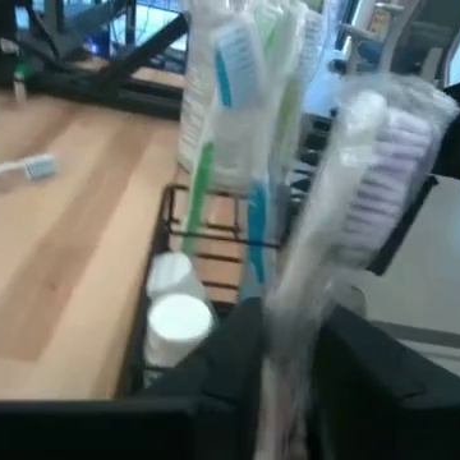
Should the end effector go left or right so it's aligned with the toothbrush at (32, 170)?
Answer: Easy: left.
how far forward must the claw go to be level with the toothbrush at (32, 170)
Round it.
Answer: Close to 26 cm.
